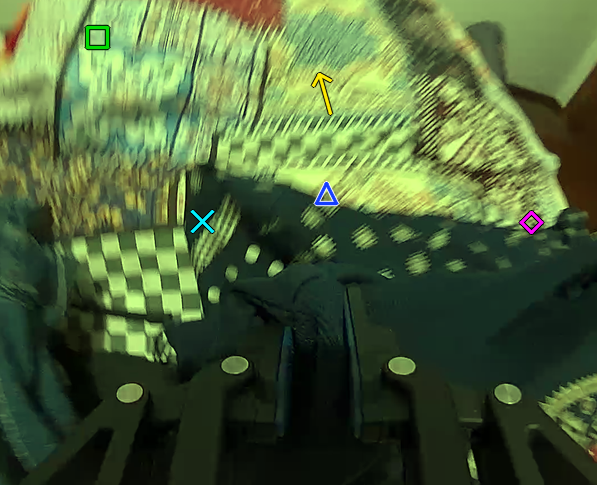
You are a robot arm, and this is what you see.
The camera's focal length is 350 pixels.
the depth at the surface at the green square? Estimated at 26cm.
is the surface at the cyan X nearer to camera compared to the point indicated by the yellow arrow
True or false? true
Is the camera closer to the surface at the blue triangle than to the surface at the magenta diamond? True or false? true
